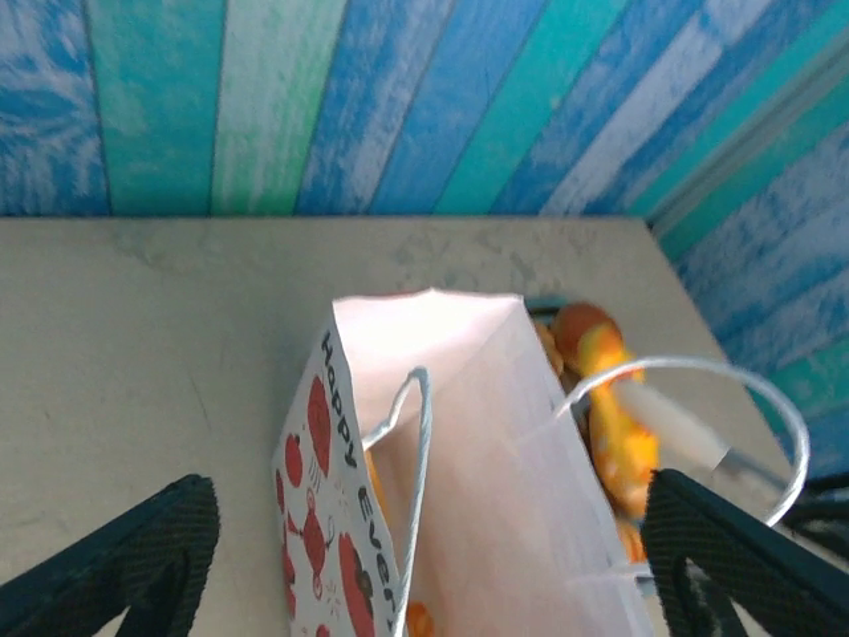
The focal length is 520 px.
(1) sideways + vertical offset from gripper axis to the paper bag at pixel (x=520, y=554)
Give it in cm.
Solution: right by 5.3 cm / down by 18.7 cm
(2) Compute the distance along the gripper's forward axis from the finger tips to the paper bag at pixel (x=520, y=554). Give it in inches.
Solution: 5.4 in
